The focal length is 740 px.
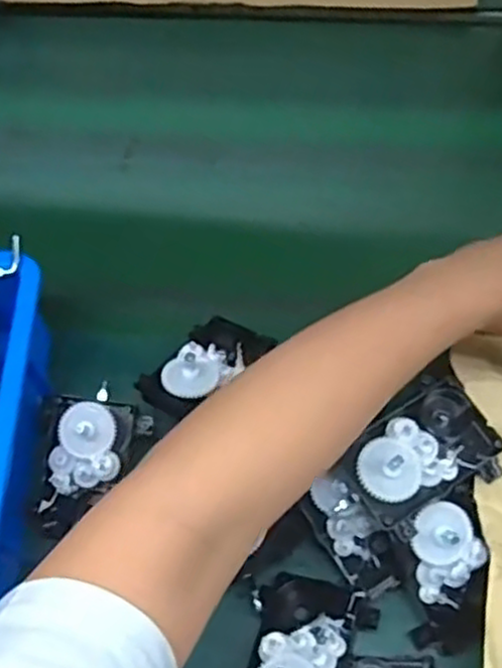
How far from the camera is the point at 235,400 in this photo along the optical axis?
13.96 inches

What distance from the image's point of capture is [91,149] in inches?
30.31

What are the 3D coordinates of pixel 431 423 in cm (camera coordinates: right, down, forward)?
(12.2, 6.2, 49.7)

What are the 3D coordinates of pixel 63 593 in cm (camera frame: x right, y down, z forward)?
(-7.3, 10.2, 27.9)

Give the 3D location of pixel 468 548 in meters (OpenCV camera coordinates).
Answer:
(0.141, 0.141, 0.470)

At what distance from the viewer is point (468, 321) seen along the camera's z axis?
1.490 ft

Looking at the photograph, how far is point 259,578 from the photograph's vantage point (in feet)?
1.637

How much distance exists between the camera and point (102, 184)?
0.757 metres

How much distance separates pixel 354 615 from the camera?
470 mm

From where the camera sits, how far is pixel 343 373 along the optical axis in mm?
382

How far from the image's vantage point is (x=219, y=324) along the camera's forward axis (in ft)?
1.957

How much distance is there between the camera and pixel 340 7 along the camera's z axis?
2.711 ft
